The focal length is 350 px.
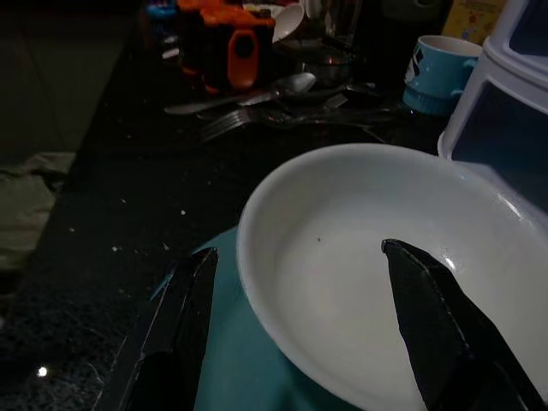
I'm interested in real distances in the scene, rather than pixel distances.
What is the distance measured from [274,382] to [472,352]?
11.9cm

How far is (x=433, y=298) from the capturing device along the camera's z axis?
0.08 metres

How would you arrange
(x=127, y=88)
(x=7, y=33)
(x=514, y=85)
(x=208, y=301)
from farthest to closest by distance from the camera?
1. (x=7, y=33)
2. (x=127, y=88)
3. (x=514, y=85)
4. (x=208, y=301)

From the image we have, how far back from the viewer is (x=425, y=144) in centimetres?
39.8

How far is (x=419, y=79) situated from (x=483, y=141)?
0.483 ft

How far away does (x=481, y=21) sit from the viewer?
1.479 ft

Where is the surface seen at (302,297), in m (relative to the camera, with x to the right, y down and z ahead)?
(0.013, 0.052, 0.177)

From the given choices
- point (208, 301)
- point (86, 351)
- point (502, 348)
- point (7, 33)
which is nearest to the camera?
point (502, 348)

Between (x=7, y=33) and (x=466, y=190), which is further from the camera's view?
(x=7, y=33)

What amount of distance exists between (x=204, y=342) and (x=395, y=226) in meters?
0.15

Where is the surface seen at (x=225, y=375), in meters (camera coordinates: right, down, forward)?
(-0.024, 0.084, 0.161)

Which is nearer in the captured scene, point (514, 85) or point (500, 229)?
point (500, 229)

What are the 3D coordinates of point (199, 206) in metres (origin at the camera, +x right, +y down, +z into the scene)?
(-0.060, 0.008, 0.271)

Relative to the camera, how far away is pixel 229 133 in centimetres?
36.2

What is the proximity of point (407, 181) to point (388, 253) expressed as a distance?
109 mm

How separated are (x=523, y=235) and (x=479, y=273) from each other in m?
0.03

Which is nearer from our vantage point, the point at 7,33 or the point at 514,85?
the point at 514,85

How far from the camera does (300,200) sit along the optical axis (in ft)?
0.65

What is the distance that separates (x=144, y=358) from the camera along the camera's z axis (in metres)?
0.06

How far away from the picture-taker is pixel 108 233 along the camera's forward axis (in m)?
0.24

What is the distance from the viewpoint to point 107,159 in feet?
0.99

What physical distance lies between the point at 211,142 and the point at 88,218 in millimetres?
140

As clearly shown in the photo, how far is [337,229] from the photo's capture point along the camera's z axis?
0.21m
